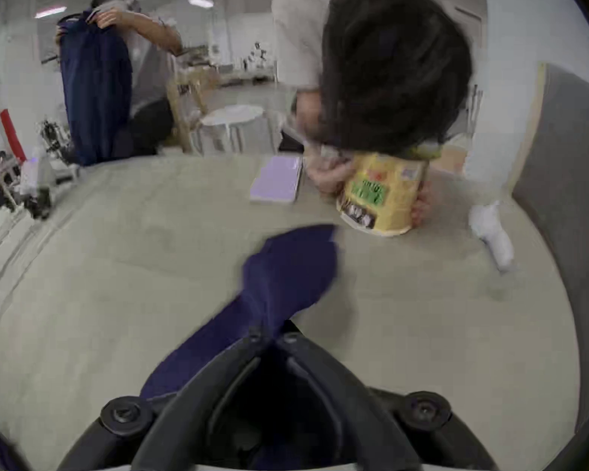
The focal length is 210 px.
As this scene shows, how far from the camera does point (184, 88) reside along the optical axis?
2.520 ft

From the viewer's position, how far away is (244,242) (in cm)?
26.6

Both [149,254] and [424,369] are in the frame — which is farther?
[149,254]

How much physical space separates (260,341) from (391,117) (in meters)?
0.240

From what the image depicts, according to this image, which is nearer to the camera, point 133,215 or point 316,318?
point 316,318

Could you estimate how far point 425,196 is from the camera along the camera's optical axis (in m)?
0.266

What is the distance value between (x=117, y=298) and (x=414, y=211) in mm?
403

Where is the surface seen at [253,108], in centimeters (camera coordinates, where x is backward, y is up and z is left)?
(-88.7, 60.3, 18.5)

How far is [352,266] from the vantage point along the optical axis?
24.2 centimetres

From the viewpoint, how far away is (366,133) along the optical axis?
220 millimetres

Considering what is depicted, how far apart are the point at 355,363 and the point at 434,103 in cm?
27.0

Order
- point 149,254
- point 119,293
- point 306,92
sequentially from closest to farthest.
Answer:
point 119,293 < point 149,254 < point 306,92

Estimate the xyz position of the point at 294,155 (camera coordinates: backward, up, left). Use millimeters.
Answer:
(-443, 173, -2)

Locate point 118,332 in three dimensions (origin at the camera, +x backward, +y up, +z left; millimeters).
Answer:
(-166, -111, 191)

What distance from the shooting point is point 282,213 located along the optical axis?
30.7cm

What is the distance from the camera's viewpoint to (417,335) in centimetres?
18.0

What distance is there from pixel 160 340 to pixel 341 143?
0.982ft

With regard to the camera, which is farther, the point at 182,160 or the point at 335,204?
the point at 182,160

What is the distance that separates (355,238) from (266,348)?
8.41 inches

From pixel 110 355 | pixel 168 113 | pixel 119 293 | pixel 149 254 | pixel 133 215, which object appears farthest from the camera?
pixel 168 113

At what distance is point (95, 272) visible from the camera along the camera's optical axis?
0.218 meters

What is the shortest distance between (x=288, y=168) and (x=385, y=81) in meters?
0.251

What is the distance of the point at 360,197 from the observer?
0.278 metres
